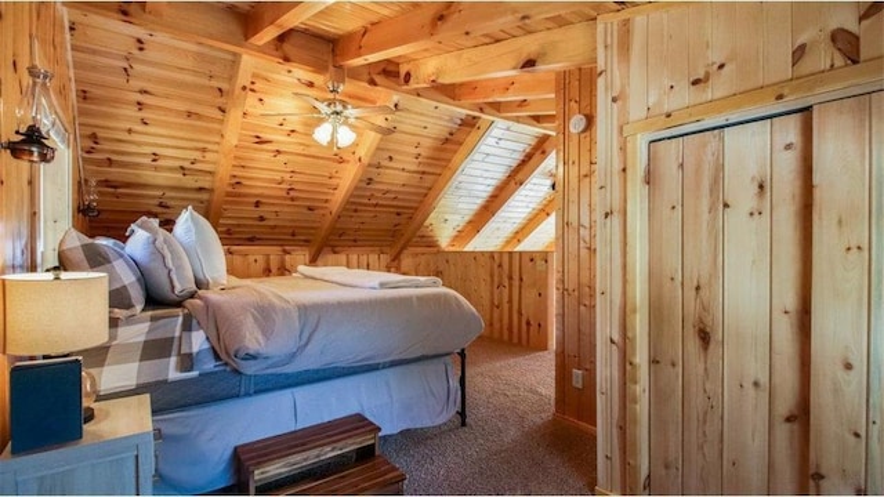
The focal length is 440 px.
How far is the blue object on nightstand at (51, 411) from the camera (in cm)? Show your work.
Endpoints: (46, 359), (46, 449)
Physical size ≈ 24.2 cm
Apparent size = 449 - 359 = 90 px
Distance from the camera = focal length × physical size / apparent size = 440 × 24.2 / 90 = 118.3 cm
